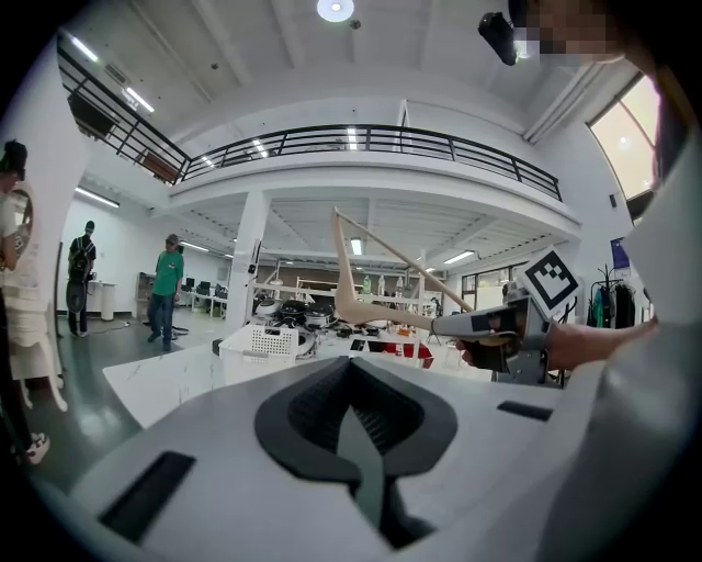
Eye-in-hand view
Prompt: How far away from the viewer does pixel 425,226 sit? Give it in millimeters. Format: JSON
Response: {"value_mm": 3046}

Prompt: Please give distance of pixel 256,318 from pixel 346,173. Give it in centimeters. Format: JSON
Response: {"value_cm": 201}

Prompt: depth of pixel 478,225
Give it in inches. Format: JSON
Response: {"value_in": 93}

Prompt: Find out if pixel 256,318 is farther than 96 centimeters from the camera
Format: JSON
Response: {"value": true}

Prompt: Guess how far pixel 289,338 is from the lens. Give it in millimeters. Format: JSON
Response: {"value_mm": 775}

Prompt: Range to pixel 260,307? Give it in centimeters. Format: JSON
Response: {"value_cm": 181}

